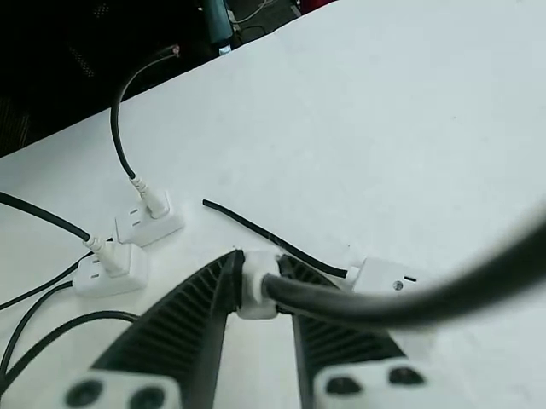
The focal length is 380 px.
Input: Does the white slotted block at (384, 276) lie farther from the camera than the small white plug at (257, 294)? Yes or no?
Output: Yes.
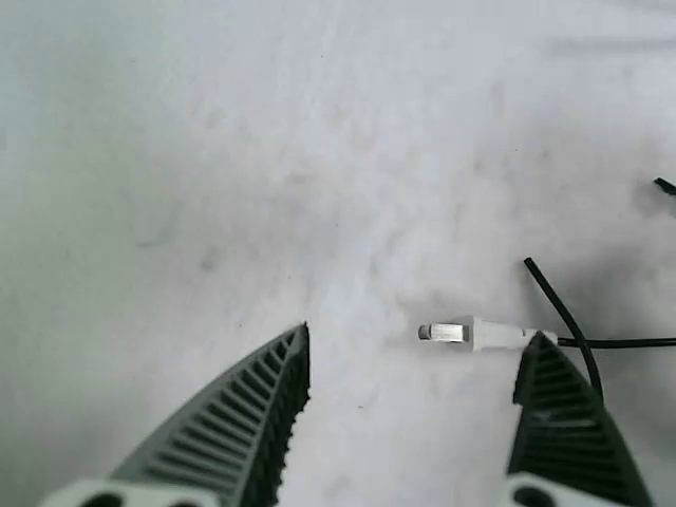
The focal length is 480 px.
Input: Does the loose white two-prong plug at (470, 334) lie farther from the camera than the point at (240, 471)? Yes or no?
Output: Yes.
